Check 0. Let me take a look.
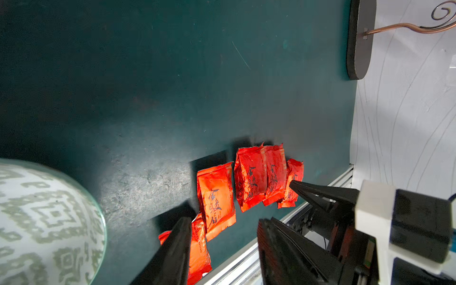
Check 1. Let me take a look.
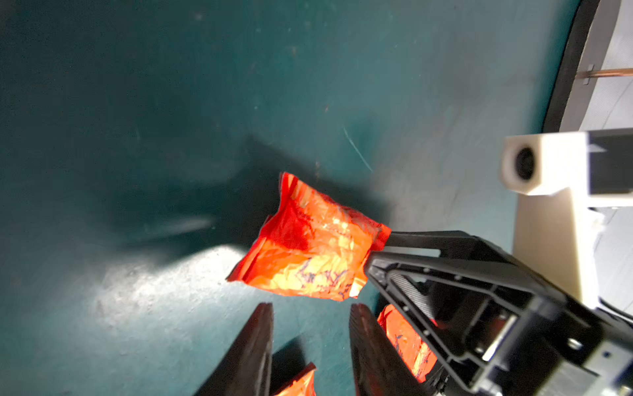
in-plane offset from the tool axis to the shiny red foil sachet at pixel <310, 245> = left: 1mm, up: 18mm
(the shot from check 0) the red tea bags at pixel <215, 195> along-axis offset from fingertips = 96mm
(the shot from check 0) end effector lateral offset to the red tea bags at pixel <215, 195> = left: 13mm
